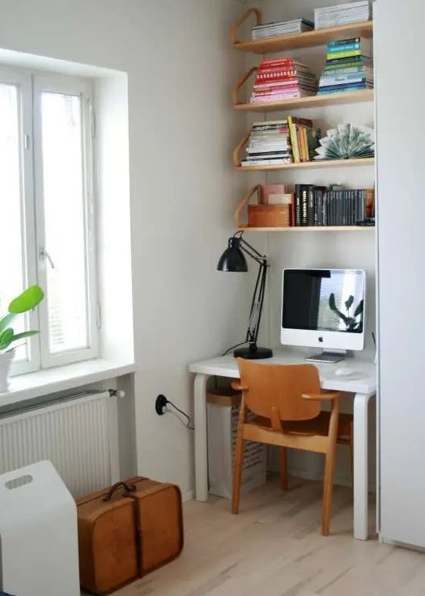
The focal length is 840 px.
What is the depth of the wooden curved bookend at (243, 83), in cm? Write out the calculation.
Edges: (249, 69), (239, 106)
Actual size ≈ 19.8 cm
Apparent size = √((249 − 239)² + (106 − 69)²) = 38 px
Distance from the camera = focal length × actual size ÷ apparent size = 840 × 19.8 ÷ 38 = 437.7 cm
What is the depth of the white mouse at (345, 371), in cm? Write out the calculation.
Edges: (335, 371), (354, 371)
Actual size ≈ 8.6 cm
Apparent size = 354 − 335 = 19 px
Distance from the camera = focal length × actual size ÷ apparent size = 840 × 8.6 ÷ 19 = 380.2 cm
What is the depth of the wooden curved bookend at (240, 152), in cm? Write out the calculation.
Edges: (247, 132), (238, 167)
Actual size ≈ 19.0 cm
Apparent size = √((247 − 238)² + (167 − 132)²) = 36 px
Distance from the camera = focal length × actual size ÷ apparent size = 840 × 19.0 ÷ 36 = 443.3 cm
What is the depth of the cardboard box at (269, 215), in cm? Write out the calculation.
Edges: (247, 215), (291, 215)
Actual size ≈ 22.3 cm
Apparent size = 291 − 247 = 44 px
Distance from the camera = focal length × actual size ÷ apparent size = 840 × 22.3 ÷ 44 = 425.7 cm
